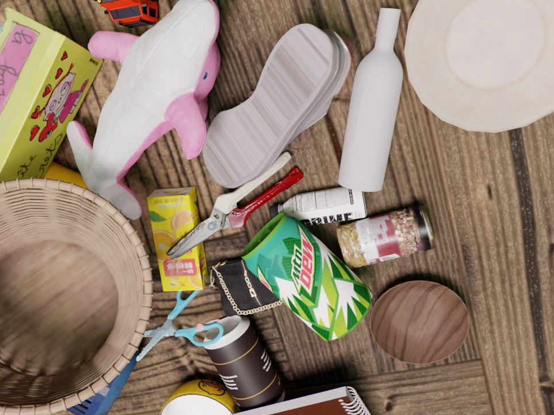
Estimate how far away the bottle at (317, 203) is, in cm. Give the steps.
Edges: (269, 213), (365, 200)
Physical span parallel to the image plane ≈ 11.8 cm
Apparent span = √((365 - 269)² + (213 - 200)²) = 97 px
Focal length ≈ 530 px
Distance = focal length × physical span / apparent span = 530 × 11.8 / 97 = 64.5 cm
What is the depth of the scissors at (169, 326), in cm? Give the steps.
Edges: (136, 356), (221, 337)
Physical span parallel to the image plane ≈ 11.7 cm
Apparent span = √((221 - 136)² + (356 - 337)²) = 87 px
Distance = focal length × physical span / apparent span = 530 × 11.7 / 87 = 71.3 cm
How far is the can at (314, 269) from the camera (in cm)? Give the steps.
Edges: (259, 231), (357, 325)
Physical span parallel to the image plane ≈ 16.0 cm
Apparent span = √((357 - 259)² + (325 - 231)²) = 136 px
Distance = focal length × physical span / apparent span = 530 × 16.0 / 136 = 62.4 cm
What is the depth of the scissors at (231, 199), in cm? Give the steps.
Edges: (169, 257), (290, 154)
Physical span parallel to the image plane ≈ 19.9 cm
Apparent span = √((290 - 169)² + (257 - 154)²) = 159 px
Distance = focal length × physical span / apparent span = 530 × 19.9 / 159 = 66.3 cm
